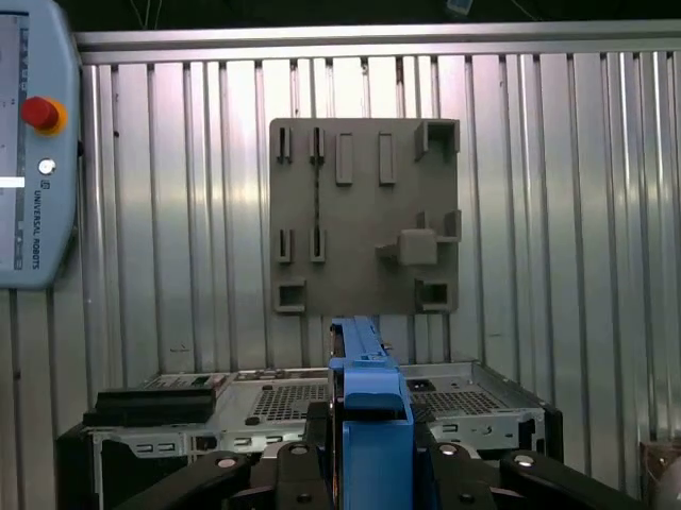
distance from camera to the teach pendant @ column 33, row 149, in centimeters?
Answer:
42.2cm
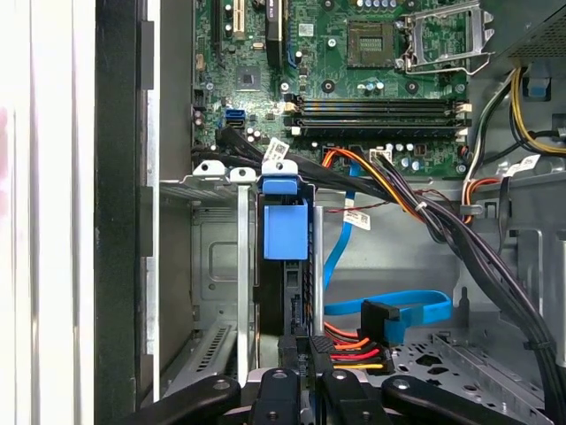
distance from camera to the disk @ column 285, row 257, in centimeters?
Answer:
17.0cm
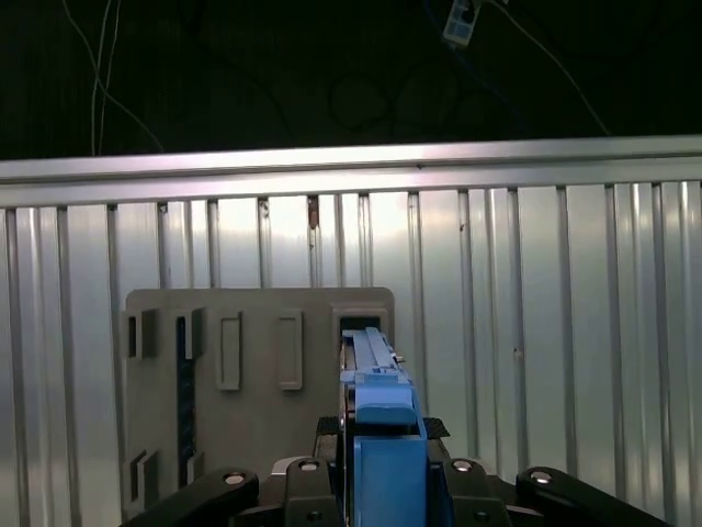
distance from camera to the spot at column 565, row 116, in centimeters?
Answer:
118.2cm
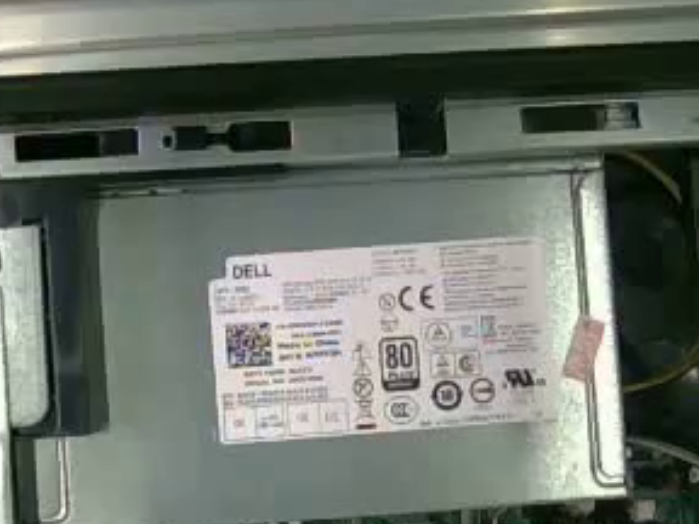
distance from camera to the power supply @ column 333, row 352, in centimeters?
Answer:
22.0cm
